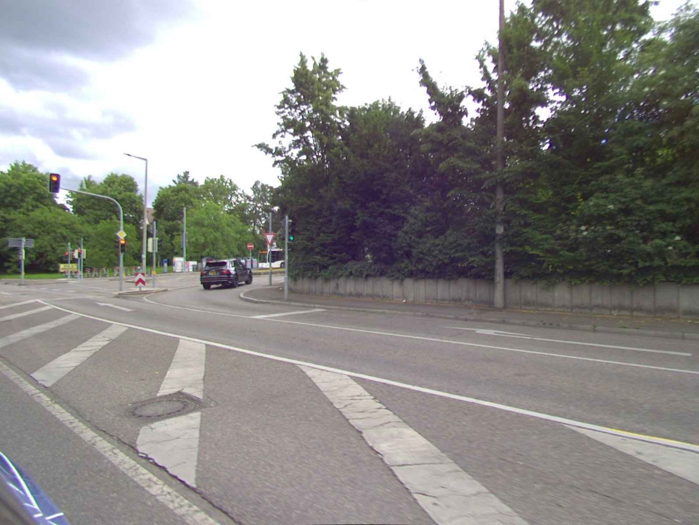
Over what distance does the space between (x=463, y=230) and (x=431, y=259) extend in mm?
1421

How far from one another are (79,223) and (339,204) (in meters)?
64.1

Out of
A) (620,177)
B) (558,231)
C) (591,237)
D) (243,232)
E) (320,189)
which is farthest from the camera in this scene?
(243,232)

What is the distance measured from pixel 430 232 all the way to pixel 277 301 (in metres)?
6.38

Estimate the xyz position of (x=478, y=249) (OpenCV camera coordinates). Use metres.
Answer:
(4.13, -0.41, 13.77)

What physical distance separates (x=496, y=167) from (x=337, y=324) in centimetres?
874

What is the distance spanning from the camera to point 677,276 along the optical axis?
10342mm

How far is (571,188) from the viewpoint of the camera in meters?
11.3

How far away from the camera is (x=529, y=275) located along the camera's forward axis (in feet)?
42.4

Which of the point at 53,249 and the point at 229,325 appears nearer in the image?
the point at 229,325

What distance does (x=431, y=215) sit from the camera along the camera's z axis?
48.3 ft

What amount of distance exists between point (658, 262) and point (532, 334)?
419 centimetres

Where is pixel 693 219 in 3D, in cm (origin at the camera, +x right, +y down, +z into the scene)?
(857, -103, 1055)

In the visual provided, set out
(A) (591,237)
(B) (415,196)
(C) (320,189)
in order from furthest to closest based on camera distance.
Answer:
(C) (320,189) > (B) (415,196) > (A) (591,237)

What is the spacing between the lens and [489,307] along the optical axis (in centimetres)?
1357

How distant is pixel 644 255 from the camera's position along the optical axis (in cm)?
1056

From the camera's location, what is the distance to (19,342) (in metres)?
8.58

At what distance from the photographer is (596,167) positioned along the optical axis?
1178cm

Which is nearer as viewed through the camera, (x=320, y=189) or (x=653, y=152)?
(x=653, y=152)

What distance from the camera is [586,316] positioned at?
10.8m

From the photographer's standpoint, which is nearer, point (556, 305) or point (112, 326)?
point (112, 326)

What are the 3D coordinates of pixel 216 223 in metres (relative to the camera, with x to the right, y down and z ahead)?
(-20.31, -5.84, 67.34)

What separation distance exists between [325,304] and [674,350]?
415 inches
